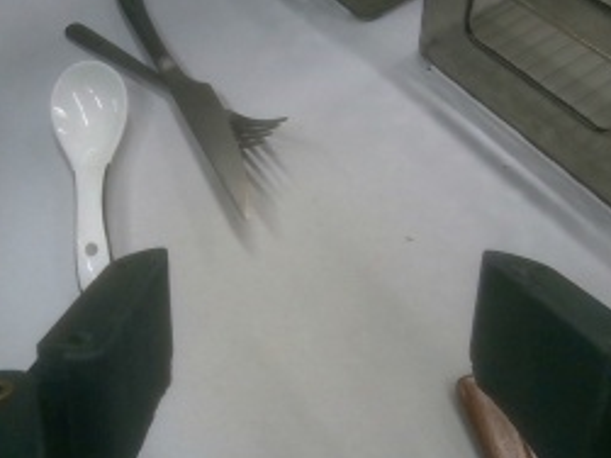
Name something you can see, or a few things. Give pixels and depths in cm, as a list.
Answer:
- dark steel knife (183, 91): 28.4 cm
- glossy white spoon (86, 127): 27.2 cm
- fork (247, 132): 27.0 cm

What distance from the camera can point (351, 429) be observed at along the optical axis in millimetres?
192

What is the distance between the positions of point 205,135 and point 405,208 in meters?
0.104

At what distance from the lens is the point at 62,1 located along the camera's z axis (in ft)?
1.157

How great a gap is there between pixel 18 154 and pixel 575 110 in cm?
27.3

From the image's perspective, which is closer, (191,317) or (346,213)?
(191,317)

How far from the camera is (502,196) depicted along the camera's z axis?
24.1 cm

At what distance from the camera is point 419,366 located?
20.3 centimetres

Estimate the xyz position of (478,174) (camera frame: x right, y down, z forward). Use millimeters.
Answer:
(79, -25, 248)

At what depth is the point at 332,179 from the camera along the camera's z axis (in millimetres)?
254

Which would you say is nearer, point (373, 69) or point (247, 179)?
point (247, 179)

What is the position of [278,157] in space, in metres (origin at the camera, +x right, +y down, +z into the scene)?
(-0.014, -0.036, 0.265)

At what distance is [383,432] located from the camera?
7.51 inches

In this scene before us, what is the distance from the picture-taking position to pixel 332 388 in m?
0.201

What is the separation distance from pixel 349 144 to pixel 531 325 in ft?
0.620

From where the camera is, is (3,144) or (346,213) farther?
(3,144)

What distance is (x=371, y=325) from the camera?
21.3 centimetres

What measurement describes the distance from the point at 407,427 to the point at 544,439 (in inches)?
4.58
